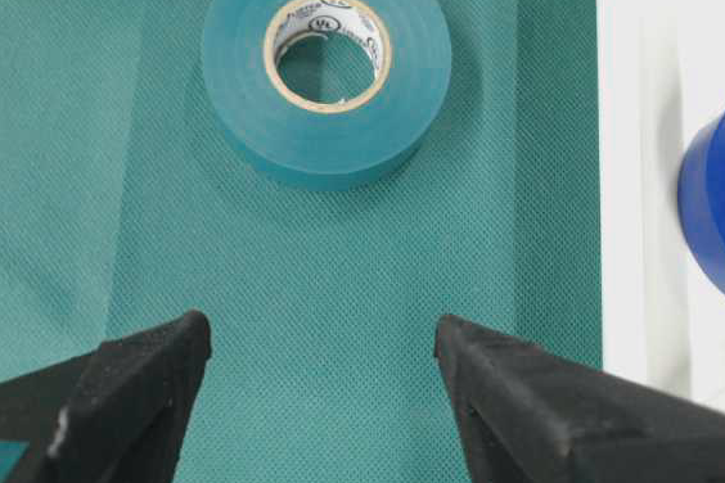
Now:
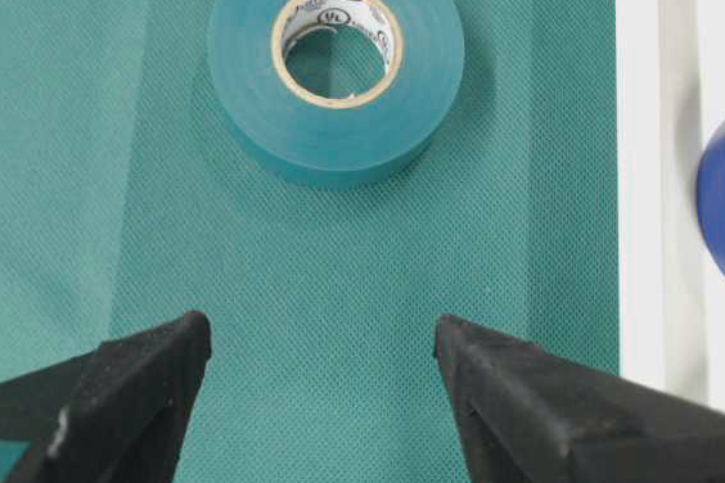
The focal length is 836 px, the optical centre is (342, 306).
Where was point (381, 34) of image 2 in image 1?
[370, 40]
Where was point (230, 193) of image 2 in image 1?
[224, 196]
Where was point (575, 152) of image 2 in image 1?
[560, 154]
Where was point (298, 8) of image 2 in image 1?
[290, 15]
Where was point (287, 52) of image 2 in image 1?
[279, 58]
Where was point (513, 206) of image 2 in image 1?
[500, 207]
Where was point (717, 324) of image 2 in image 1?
[699, 321]
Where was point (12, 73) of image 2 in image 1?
[10, 80]
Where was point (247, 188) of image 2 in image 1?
[240, 191]
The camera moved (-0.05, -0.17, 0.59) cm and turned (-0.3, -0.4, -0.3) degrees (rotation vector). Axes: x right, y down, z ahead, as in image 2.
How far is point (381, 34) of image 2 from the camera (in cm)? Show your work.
In image 1: (370, 40)
Lens distortion: small
Corrected for the turn = (370, 40) rotated by (0.3, 0.4, 0.3) degrees = (377, 35)
Disparity in x = 377 − 381 = -4 px, too small to triangulate
Estimated depth ≈ 24.6 cm
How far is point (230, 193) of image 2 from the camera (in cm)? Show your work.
In image 1: (224, 196)
Lens distortion: small
Corrected for the turn = (224, 196) rotated by (0.3, 0.4, 0.3) degrees = (230, 191)
Disparity in y = 191 − 193 = -2 px, too small to triangulate
Estimated depth ≈ 24.5 cm
